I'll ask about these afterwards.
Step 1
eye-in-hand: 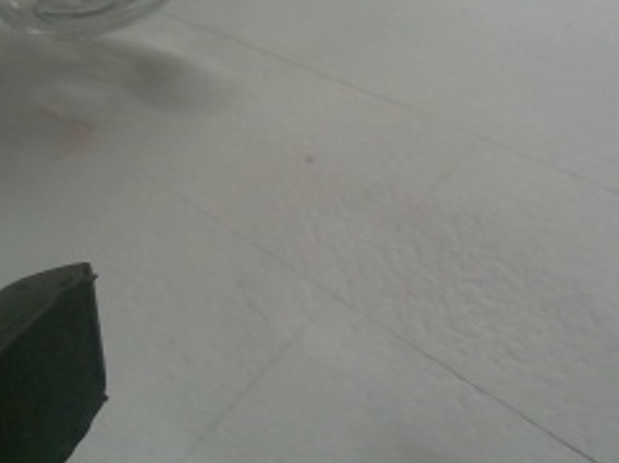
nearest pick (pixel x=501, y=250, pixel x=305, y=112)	pixel x=501, y=250
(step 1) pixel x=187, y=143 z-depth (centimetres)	25.0
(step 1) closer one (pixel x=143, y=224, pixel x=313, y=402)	pixel x=313, y=402
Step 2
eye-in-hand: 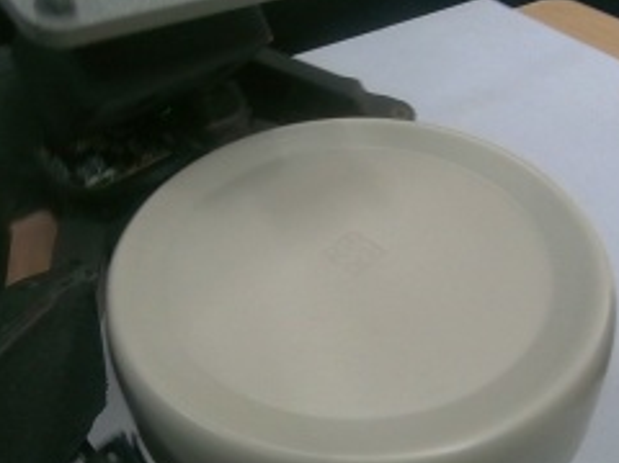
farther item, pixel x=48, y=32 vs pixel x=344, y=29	pixel x=344, y=29
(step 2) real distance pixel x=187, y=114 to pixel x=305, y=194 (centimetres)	5.0
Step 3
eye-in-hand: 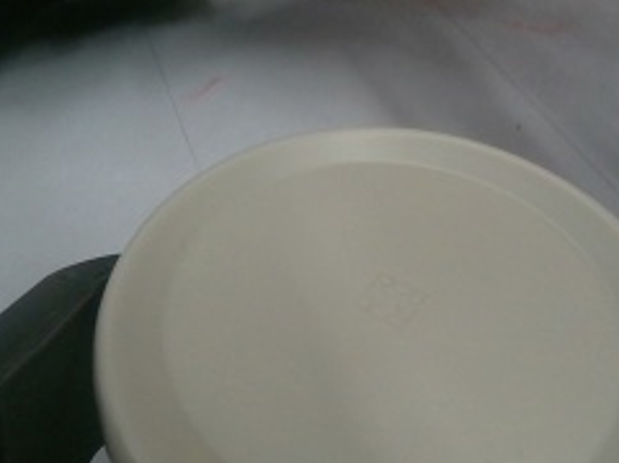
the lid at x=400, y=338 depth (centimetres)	7.0
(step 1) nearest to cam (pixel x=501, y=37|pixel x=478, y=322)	pixel x=478, y=322
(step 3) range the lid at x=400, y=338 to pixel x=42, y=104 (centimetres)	14.7
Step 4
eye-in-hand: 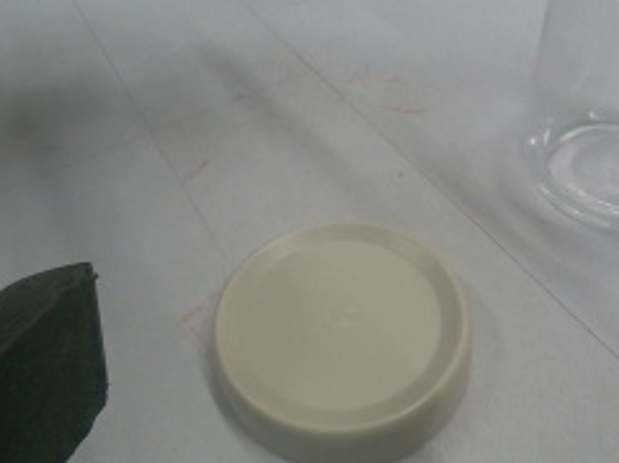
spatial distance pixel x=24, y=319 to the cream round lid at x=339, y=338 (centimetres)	11.2
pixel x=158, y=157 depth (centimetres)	26.8
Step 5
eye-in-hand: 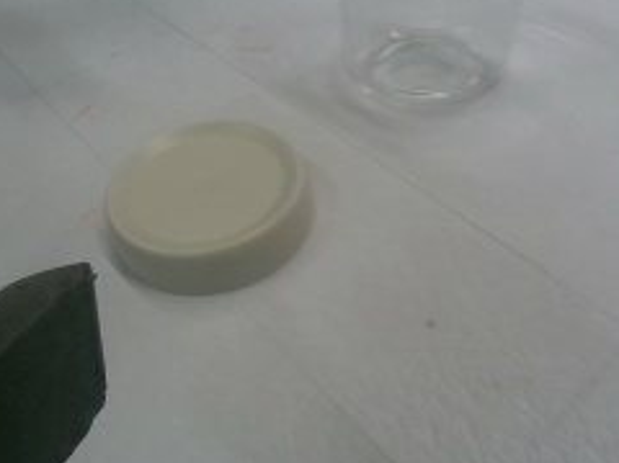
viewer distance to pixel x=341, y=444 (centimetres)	17.1
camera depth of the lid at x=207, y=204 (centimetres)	22.0
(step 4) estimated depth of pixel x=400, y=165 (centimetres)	24.8
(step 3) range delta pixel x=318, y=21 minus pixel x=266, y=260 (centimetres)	10.7
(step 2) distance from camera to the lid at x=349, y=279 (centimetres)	8.2
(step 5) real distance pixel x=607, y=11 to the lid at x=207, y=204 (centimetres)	26.9
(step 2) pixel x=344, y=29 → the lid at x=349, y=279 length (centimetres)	60.1
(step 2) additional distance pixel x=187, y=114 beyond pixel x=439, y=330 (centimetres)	5.5
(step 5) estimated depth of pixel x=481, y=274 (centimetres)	20.9
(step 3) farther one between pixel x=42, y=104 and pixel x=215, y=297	pixel x=42, y=104
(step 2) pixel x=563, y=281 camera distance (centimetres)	8.0
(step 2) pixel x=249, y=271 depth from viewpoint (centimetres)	8.4
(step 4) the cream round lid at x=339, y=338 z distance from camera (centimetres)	17.0
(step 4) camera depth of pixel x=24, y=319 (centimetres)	7.0
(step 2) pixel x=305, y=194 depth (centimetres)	9.4
